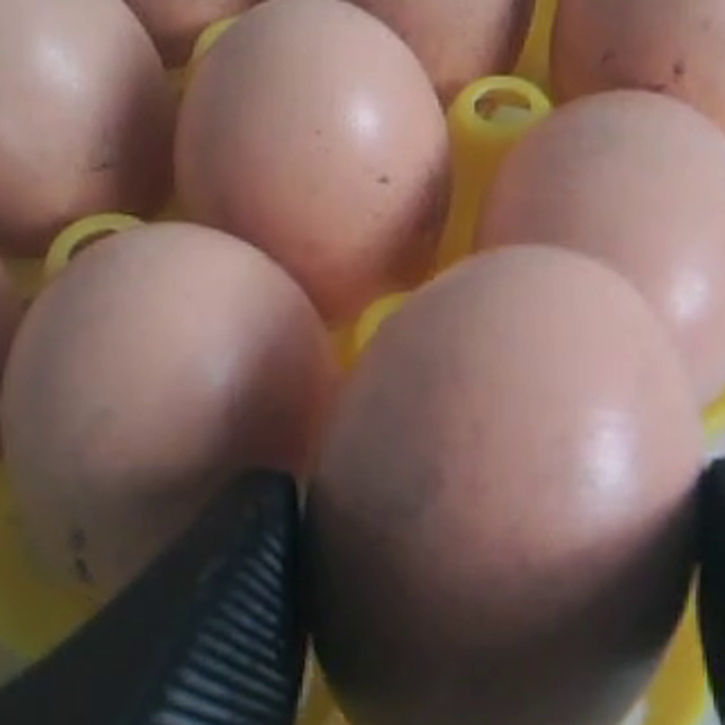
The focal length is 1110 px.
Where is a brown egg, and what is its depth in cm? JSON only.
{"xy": [500, 500], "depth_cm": 9.5}
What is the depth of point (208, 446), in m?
0.125
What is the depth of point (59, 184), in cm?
16.7
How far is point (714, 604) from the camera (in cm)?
11.2
